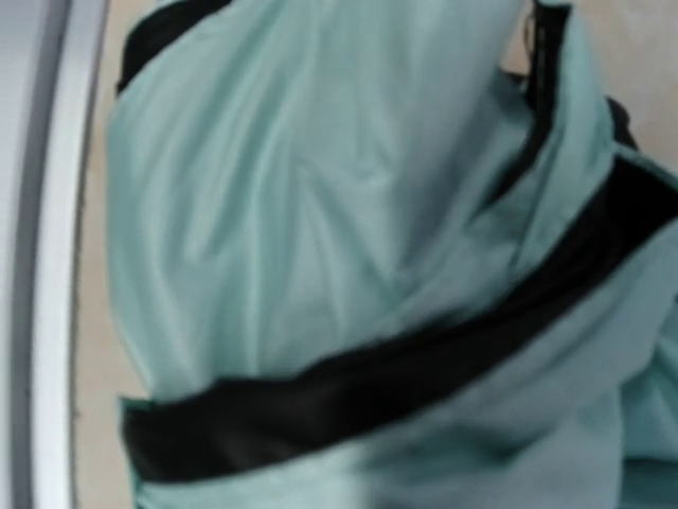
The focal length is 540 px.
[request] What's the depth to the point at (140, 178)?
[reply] About 4.3 inches.
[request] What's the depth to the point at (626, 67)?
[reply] About 4.7 inches.
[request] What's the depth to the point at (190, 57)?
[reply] About 4.5 inches.
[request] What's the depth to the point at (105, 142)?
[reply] About 4.8 inches.
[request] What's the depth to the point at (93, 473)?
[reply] About 4.5 inches.
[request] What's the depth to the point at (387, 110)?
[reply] About 4.3 inches.
